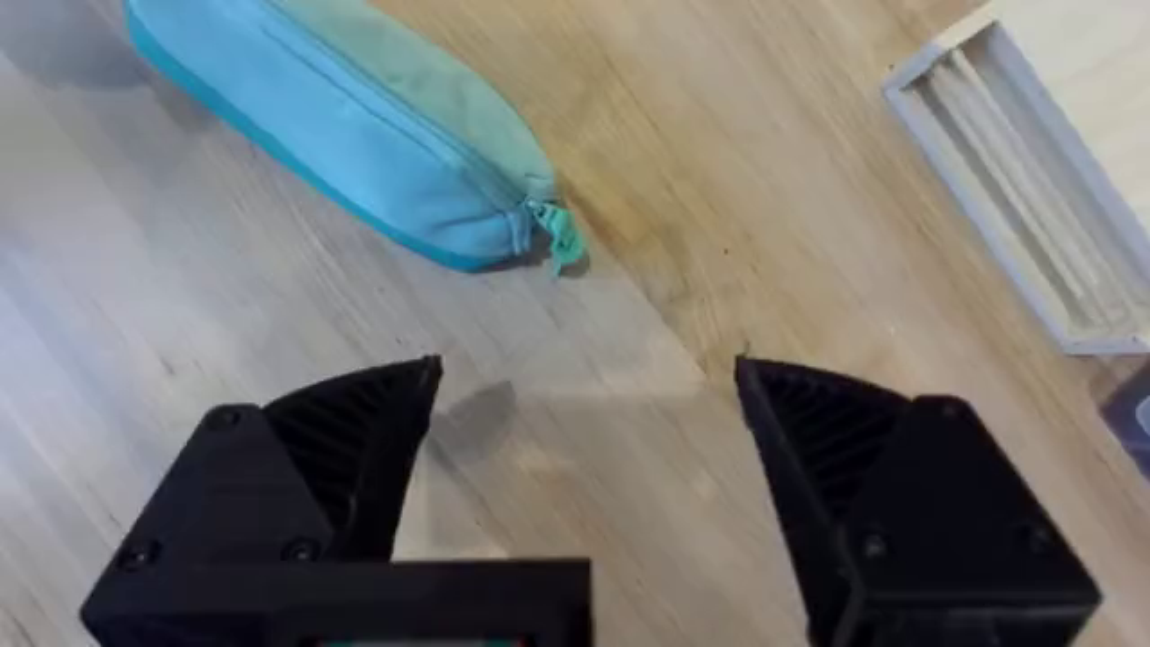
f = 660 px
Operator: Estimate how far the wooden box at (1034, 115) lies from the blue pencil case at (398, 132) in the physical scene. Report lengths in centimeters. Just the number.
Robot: 31.1
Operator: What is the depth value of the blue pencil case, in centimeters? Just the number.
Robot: 25.3
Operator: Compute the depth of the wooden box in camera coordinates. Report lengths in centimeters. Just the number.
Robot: 33.2
